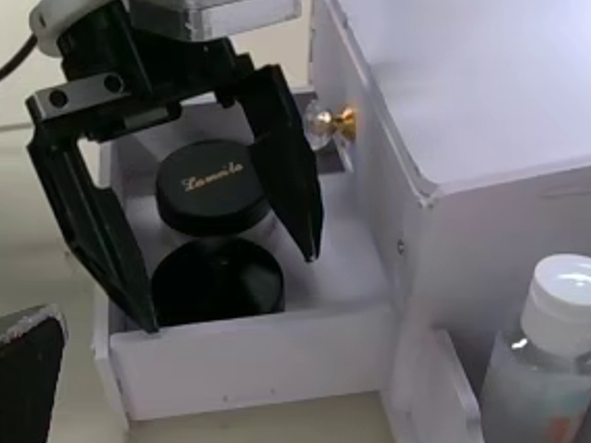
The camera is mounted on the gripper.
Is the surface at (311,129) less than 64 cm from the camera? yes
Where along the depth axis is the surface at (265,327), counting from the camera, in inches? about 11.1 in
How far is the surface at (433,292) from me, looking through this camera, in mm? about 266 mm
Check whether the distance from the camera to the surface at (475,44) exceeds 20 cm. yes
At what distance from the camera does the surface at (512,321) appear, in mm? about 249 mm
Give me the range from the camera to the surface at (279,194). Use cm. about 31.9 cm
